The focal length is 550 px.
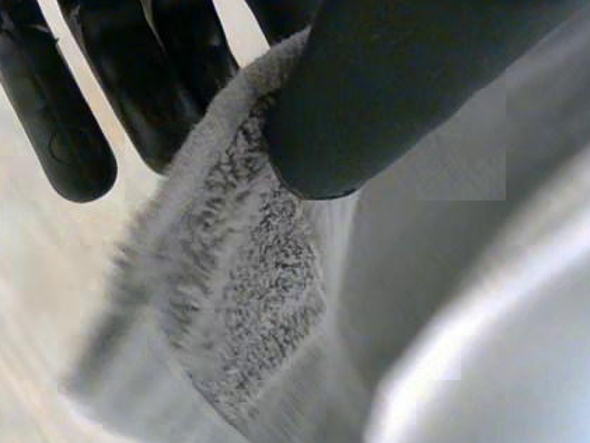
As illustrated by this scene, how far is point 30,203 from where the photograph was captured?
53.7 cm

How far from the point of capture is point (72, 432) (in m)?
0.556

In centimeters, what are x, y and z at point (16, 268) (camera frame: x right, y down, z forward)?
(-28.4, 4.8, 53.8)

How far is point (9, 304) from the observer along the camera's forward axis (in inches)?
21.21

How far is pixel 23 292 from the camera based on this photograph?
0.540m

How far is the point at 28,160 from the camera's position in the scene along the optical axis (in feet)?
1.755

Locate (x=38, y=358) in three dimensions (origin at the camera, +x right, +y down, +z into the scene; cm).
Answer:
(-26.2, 14.0, 54.6)

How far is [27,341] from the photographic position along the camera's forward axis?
0.544 meters

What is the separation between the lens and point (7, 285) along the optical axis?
53.8 centimetres

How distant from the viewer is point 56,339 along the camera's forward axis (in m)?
0.549

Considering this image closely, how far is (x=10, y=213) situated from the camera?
53.4cm

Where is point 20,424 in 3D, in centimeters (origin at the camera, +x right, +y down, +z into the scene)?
(-27.9, 20.7, 54.6)
